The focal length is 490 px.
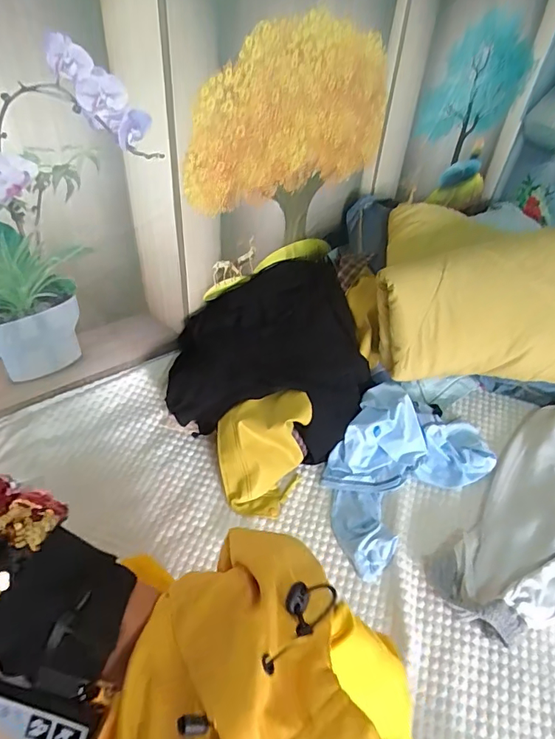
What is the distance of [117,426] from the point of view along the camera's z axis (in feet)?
3.526

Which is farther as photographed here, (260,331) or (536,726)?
(260,331)

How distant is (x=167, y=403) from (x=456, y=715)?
760mm

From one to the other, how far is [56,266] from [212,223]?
326 millimetres

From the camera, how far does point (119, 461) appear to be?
3.365 feet

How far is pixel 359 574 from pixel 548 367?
60.9 centimetres

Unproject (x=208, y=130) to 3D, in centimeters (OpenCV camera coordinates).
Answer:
(-12.4, -43.0, 87.7)

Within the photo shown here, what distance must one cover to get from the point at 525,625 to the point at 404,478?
1.072ft

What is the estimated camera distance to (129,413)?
109.9cm

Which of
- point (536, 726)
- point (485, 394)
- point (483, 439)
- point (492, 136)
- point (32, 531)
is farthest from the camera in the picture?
point (492, 136)

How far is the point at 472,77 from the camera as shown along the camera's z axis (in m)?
1.182

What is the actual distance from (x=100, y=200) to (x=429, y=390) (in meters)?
0.839

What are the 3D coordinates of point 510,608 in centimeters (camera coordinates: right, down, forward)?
(38.6, 39.6, 80.7)

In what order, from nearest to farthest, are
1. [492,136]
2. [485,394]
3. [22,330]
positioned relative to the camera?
[22,330]
[485,394]
[492,136]

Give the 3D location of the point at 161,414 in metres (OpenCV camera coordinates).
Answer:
(-0.264, 0.103, 1.106)

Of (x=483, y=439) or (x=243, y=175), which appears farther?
(x=483, y=439)

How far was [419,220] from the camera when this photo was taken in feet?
3.613

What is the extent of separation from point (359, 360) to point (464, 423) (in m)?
0.286

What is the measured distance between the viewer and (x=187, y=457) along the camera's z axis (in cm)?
104.7

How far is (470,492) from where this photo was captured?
3.342 feet

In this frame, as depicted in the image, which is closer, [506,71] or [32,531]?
[32,531]

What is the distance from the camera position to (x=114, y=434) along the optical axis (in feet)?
3.484

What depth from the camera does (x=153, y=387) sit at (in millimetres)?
1141
